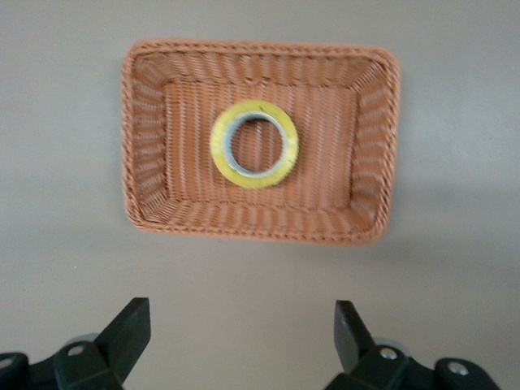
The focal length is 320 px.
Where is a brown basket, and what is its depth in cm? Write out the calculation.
Pixel: (336, 89)
Endpoints: (123, 136), (395, 146)
Span in pixels = √((395 - 123)² + (146 - 136)²) = 272 px
Real span ≈ 34.4 cm
Depth = focal length × real span / span in pixels = 320 × 34.4 / 272 = 40.5 cm
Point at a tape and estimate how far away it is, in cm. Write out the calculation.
Pixel: (231, 118)
Endpoints: (253, 100), (253, 188)
Span in pixels = 188 - 100 = 88 px
Real span ≈ 11.3 cm
Depth = focal length × real span / span in pixels = 320 × 11.3 / 88 = 41.1 cm
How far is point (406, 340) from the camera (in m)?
0.487
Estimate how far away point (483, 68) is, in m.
0.429
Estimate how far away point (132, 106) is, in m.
0.403
